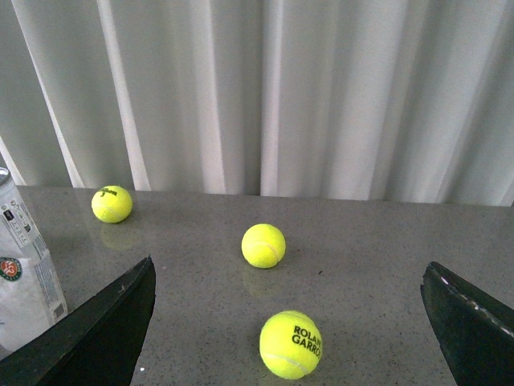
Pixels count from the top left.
delta to the can (gripper frame): 0.246 m left; 0.197 m down; 0.157 m forward
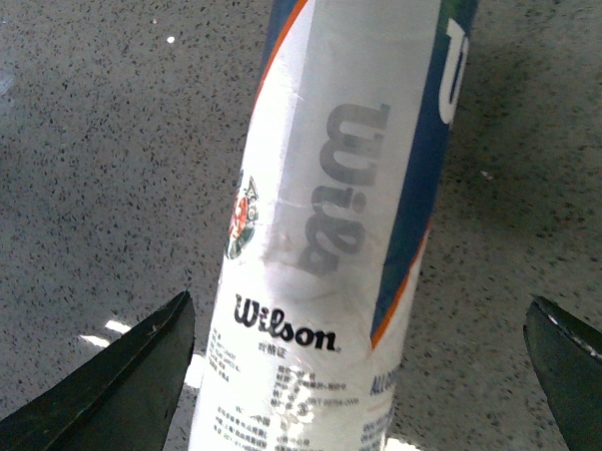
delta to the can (gripper frame): 0.003 m right; 0.057 m up; 0.027 m forward
